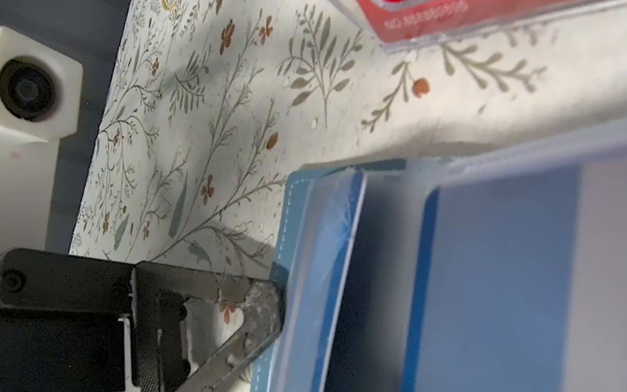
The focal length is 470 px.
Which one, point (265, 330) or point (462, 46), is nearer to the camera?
point (462, 46)

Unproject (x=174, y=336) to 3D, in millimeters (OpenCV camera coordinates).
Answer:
(-55, 52, 180)

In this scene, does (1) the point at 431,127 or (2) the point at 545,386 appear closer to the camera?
(2) the point at 545,386

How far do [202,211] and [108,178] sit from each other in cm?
21.8

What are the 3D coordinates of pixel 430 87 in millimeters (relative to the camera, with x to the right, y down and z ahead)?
(31, -27, 126)

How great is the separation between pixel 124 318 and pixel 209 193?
0.066 m

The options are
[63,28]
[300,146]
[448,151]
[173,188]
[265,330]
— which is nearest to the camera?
[448,151]

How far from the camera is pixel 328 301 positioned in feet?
0.359

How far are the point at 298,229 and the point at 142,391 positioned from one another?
0.088 m

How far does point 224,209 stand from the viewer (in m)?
0.211

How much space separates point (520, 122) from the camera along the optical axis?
0.103 meters

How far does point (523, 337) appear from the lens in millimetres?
64

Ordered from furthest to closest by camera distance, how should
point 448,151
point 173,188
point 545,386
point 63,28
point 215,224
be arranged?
1. point 63,28
2. point 173,188
3. point 215,224
4. point 448,151
5. point 545,386

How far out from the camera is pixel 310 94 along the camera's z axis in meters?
0.173

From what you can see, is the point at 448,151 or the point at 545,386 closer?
the point at 545,386

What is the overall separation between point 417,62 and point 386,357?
78mm

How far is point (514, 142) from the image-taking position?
0.102m

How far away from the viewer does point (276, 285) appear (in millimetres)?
151

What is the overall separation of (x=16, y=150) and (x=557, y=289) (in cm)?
18.3

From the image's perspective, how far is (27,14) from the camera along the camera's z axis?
0.483 metres

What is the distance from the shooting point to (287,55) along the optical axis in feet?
0.633

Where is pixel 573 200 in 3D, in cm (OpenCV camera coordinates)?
(3.4, 0.1, 6.1)
